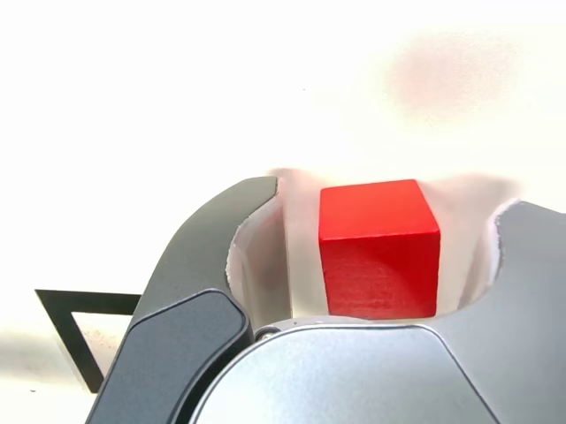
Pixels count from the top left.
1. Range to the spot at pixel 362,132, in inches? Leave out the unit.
5.4
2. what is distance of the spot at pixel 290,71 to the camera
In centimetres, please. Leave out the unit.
13.0
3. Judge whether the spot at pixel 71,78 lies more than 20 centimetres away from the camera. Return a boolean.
False
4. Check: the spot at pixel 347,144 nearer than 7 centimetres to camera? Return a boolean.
False
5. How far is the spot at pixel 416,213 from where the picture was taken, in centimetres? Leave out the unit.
12.0
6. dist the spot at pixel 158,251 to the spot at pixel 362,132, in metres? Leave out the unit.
0.119
